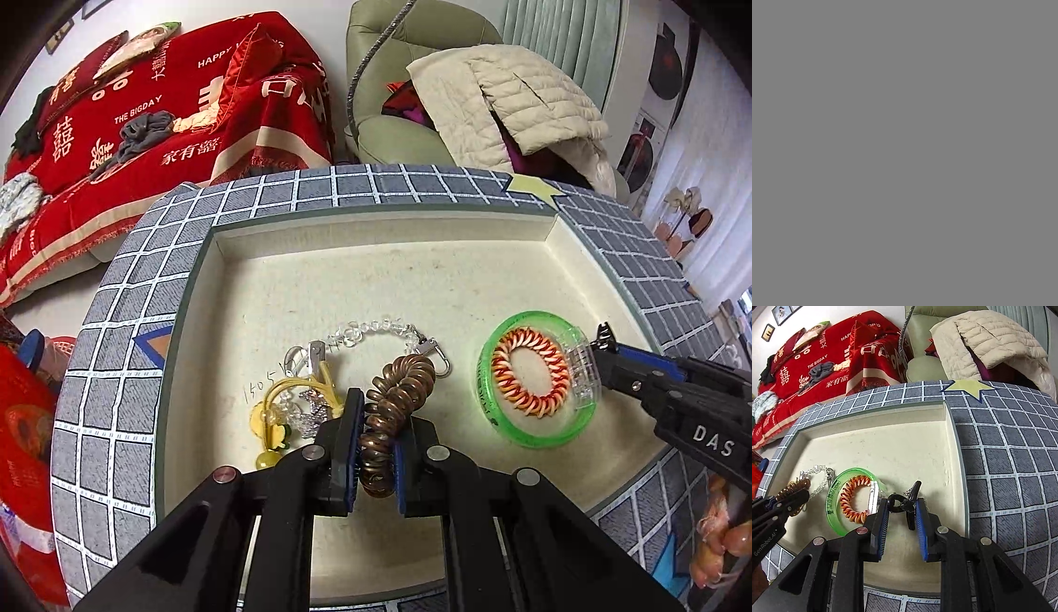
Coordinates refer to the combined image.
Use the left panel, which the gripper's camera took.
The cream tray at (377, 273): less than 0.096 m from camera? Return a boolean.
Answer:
false
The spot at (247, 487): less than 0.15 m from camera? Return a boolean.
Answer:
true
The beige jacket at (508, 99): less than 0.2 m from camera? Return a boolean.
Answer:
false
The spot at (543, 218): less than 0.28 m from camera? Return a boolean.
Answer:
true
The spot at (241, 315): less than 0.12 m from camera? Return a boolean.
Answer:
false
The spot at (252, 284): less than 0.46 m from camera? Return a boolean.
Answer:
true
